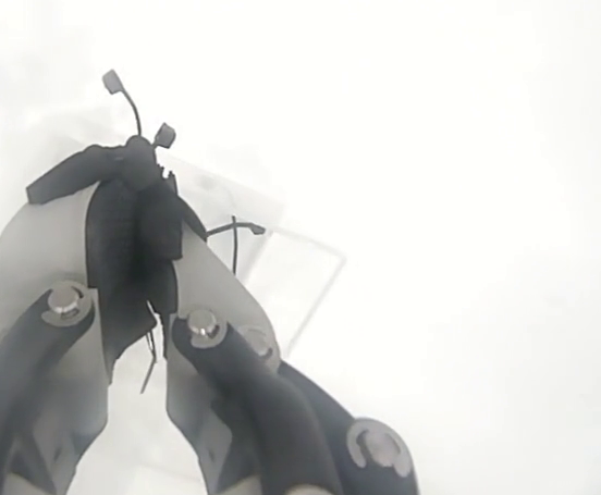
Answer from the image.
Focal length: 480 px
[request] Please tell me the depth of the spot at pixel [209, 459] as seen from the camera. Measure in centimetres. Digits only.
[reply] 9.1
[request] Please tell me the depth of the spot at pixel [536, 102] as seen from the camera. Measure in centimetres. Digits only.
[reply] 21.5
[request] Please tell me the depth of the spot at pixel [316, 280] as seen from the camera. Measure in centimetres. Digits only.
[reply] 21.0
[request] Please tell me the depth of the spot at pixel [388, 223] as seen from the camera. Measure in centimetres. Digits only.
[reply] 21.2
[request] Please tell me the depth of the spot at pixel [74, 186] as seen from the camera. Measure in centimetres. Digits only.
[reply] 10.8
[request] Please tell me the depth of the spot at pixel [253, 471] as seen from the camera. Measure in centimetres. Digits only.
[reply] 7.5
